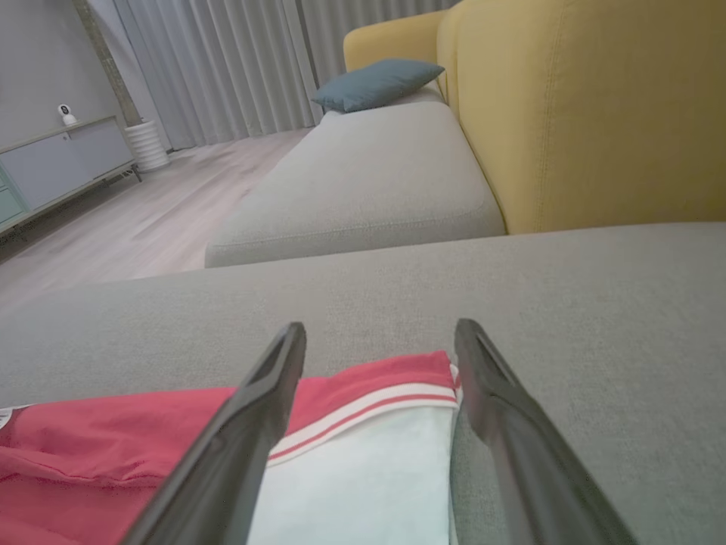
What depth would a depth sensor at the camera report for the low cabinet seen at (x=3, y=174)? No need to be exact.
2013 millimetres
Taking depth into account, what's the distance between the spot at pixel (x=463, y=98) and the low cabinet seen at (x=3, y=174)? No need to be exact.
2381 millimetres
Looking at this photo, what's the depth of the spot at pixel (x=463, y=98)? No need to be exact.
1202 millimetres
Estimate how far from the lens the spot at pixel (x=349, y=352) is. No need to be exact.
300 millimetres
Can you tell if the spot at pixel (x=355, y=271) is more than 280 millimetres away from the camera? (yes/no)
yes
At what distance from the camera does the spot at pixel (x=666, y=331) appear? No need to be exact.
262 millimetres
